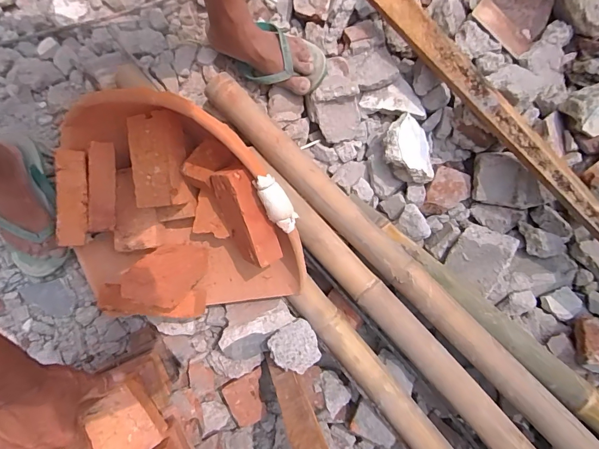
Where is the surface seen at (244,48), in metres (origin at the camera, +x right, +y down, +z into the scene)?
(-0.102, -0.324, 0.724)

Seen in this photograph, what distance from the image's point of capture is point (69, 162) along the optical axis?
25.98 inches

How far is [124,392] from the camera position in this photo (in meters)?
0.461

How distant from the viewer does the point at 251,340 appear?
668mm

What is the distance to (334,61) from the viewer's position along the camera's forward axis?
80.2 centimetres

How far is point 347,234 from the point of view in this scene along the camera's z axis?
2.370ft

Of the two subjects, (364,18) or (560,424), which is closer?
(560,424)

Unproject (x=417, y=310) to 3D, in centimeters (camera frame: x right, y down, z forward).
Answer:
(21.0, 15.4, 69.7)

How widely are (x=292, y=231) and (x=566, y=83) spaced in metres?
0.674

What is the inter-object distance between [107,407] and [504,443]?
59.3 centimetres

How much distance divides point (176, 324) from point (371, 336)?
379 millimetres

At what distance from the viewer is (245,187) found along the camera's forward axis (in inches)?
22.71

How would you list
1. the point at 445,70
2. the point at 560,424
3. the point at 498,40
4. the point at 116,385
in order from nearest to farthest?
the point at 116,385 < the point at 560,424 < the point at 445,70 < the point at 498,40

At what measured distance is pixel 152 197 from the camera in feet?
2.157

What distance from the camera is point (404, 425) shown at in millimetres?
626

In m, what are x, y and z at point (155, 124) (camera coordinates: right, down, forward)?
(-0.239, -0.165, 0.652)

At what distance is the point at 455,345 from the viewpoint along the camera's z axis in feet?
2.223

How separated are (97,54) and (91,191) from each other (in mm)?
340

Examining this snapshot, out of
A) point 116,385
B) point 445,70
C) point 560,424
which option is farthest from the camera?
point 445,70

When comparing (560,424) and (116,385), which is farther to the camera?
(560,424)

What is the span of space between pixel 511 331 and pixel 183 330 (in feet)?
1.896

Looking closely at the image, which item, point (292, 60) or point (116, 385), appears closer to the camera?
point (116, 385)

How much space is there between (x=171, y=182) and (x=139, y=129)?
0.364 ft
